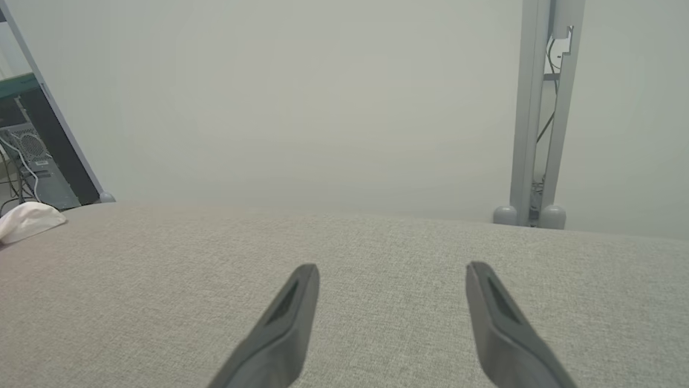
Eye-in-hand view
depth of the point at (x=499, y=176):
588 millimeters
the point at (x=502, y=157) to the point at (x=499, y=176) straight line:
32 millimeters
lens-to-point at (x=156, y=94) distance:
787 millimeters
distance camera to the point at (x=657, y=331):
183 millimeters
